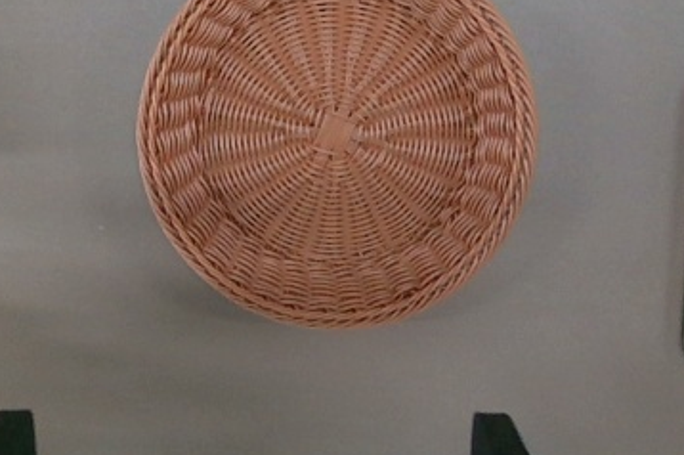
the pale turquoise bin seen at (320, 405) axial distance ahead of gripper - pale turquoise bin not found
